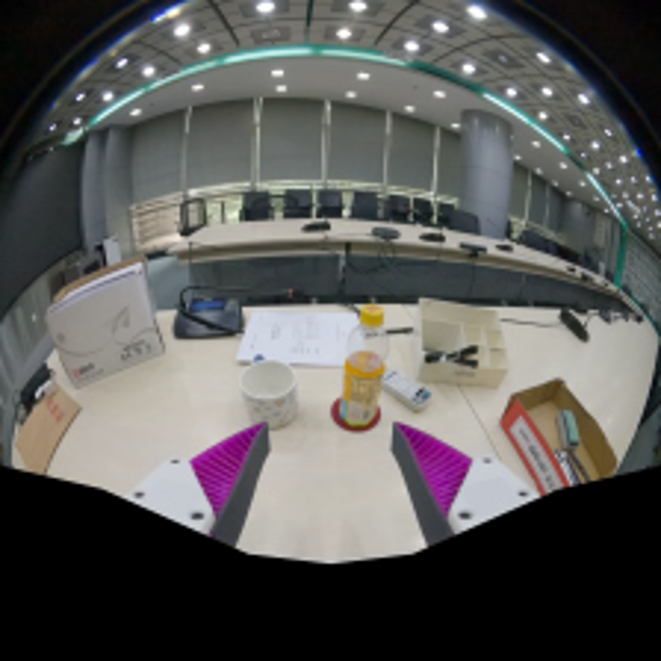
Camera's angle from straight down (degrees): 58 degrees
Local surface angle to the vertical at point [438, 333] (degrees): 2 degrees
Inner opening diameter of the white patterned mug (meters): 0.087 m
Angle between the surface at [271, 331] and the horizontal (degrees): 2 degrees
